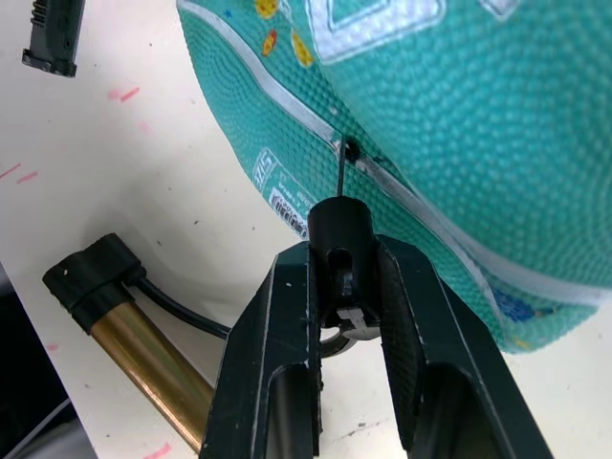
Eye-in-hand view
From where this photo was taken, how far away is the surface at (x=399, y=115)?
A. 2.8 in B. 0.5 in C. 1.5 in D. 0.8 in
A
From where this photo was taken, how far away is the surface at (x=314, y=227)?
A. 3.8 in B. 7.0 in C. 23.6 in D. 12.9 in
A
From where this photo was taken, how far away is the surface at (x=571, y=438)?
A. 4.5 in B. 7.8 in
B
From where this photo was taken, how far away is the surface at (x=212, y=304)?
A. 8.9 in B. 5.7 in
A
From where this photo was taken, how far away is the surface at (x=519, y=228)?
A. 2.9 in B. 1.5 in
A
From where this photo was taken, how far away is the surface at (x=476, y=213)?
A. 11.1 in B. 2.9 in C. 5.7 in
B
